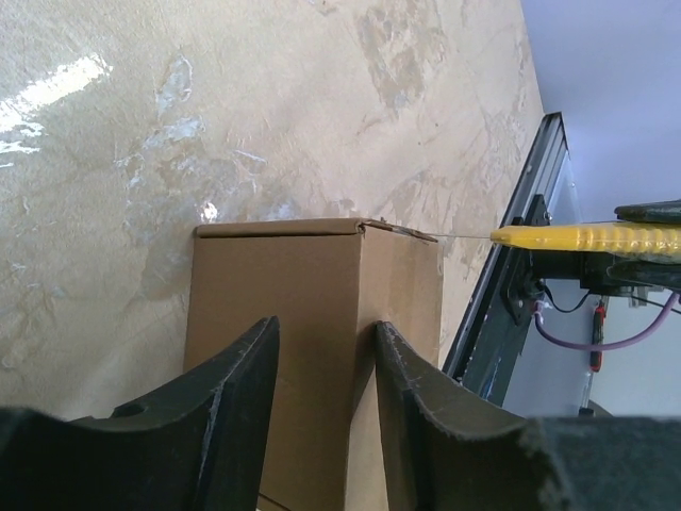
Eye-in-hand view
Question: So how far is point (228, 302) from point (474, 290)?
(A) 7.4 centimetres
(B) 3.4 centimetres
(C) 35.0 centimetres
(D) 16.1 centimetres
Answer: (C)

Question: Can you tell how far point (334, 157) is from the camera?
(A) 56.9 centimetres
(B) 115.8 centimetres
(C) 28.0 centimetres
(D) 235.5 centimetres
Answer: (C)

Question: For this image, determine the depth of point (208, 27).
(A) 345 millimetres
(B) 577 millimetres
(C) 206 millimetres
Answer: (C)

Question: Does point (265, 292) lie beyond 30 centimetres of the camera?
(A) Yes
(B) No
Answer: (B)

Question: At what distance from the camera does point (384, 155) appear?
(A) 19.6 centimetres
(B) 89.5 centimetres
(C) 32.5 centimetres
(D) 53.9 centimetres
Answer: (C)

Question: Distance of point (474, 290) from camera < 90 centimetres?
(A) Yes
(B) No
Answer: (A)

